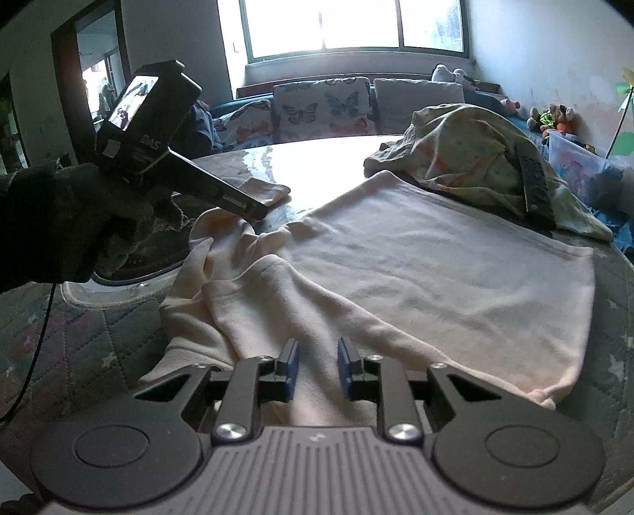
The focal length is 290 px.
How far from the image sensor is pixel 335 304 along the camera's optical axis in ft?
0.638

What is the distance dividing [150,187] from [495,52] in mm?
2745

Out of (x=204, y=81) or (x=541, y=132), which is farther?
(x=204, y=81)

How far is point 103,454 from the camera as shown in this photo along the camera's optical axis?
0.038m

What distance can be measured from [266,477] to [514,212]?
35.5 centimetres

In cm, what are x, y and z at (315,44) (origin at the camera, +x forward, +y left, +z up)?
(204.8, 1.1, 206.2)

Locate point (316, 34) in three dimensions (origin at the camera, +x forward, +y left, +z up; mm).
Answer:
(1987, 4, 2147)

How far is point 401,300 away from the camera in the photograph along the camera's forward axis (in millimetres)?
202

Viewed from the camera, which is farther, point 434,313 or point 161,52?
point 161,52

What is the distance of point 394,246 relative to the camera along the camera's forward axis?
253 millimetres

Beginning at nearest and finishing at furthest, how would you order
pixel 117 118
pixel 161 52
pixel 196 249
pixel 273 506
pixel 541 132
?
1. pixel 273 506
2. pixel 117 118
3. pixel 196 249
4. pixel 541 132
5. pixel 161 52

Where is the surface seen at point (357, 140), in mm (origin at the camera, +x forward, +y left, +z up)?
(574, -86, 285)

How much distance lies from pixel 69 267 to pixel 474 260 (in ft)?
1.075

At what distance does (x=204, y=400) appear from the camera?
0.075m

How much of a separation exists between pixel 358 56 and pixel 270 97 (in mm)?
1037

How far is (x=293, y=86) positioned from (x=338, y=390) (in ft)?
6.149

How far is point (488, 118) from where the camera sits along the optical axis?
1.131 feet

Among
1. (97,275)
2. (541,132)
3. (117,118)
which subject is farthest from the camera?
(541,132)

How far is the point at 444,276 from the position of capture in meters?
0.216

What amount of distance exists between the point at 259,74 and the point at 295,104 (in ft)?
3.129

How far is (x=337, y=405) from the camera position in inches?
5.38

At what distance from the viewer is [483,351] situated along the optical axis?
0.158 metres

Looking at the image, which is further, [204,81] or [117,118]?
[204,81]
